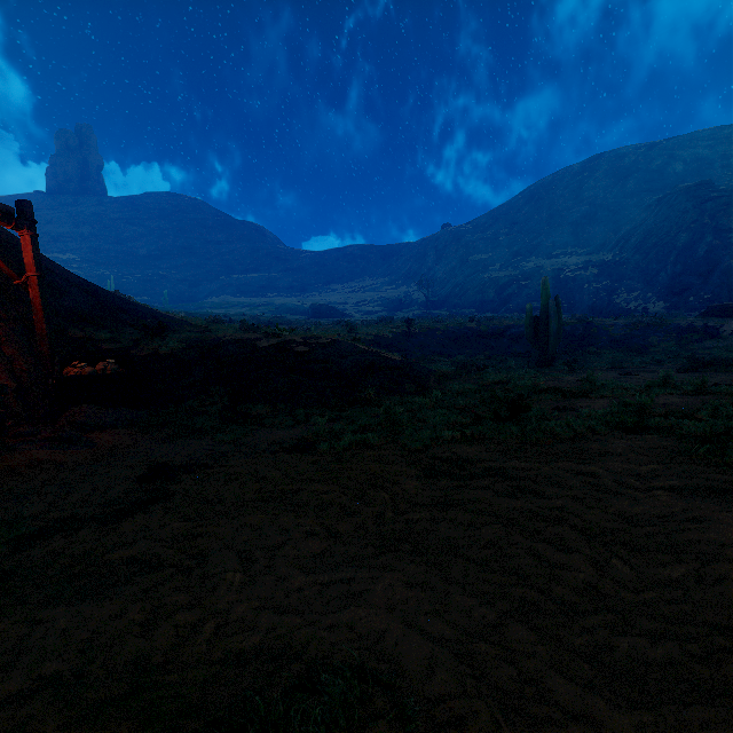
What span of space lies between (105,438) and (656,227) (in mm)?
61464

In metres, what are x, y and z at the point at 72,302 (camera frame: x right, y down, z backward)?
(-9.13, -1.98, -11.39)

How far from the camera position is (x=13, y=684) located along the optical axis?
4.56ft

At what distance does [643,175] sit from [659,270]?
3692 centimetres

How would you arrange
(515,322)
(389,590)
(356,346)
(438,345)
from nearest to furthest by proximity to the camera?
(389,590)
(356,346)
(438,345)
(515,322)

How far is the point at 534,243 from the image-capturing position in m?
66.1

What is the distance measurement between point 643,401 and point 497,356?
1674 centimetres

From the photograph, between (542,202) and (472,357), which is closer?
(472,357)

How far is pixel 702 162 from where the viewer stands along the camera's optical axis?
5903 cm

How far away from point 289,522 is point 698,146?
298 ft

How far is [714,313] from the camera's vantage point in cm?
2381

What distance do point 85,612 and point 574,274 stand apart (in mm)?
55786

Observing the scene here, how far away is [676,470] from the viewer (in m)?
3.19

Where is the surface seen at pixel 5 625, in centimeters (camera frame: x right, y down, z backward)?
(-170, 122, -172)

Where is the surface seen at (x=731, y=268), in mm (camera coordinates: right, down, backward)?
(34214, -9185, -34375)

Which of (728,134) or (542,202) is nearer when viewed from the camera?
(728,134)

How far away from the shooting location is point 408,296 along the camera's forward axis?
72.5 m

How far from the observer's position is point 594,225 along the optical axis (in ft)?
209

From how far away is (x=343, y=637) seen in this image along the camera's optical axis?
1.51 m

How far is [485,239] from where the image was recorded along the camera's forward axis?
3022 inches

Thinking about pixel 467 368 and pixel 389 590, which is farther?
pixel 467 368

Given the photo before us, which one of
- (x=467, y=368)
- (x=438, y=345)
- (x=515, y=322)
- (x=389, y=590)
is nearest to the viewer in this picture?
(x=389, y=590)

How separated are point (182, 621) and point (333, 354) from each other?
9.32 m
